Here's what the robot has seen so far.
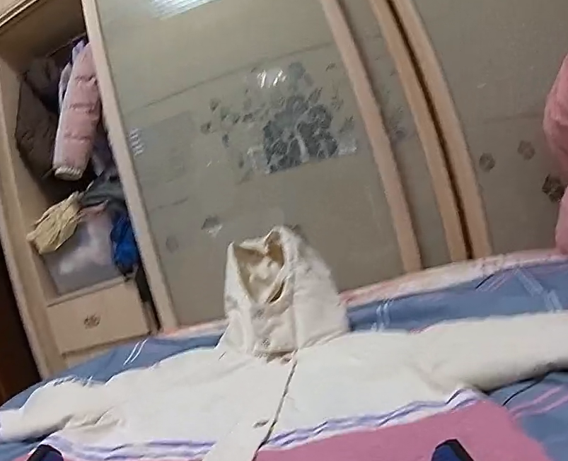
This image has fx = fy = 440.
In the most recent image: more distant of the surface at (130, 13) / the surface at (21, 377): The surface at (21, 377).
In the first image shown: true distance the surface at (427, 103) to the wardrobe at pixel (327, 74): 0.31 m.
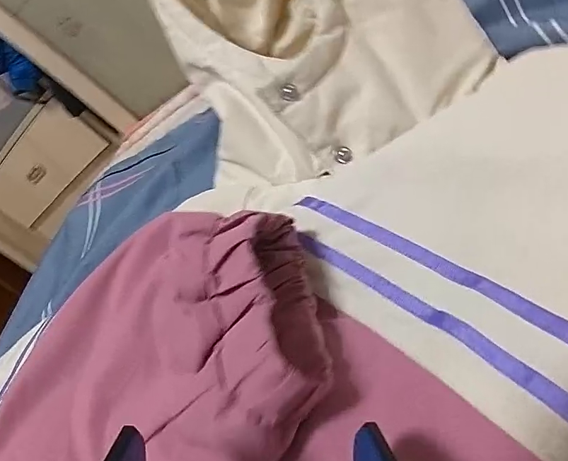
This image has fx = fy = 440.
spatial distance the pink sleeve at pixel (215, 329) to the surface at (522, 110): 0.17 m.
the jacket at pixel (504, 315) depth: 0.14 m.
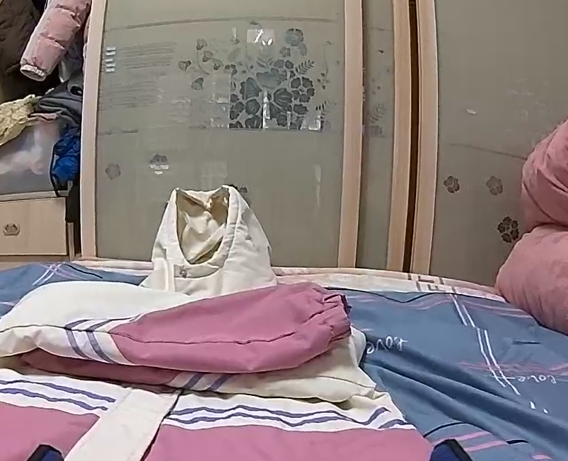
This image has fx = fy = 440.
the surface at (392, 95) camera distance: 1.24 m.
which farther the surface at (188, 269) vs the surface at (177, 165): The surface at (177, 165).
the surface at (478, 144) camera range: 1.22 m.
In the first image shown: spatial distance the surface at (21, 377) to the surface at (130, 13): 2.07 m.
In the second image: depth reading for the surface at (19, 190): 1.10 m.
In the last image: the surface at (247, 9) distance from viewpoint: 1.20 m.
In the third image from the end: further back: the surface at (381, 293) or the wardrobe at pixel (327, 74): The wardrobe at pixel (327, 74).
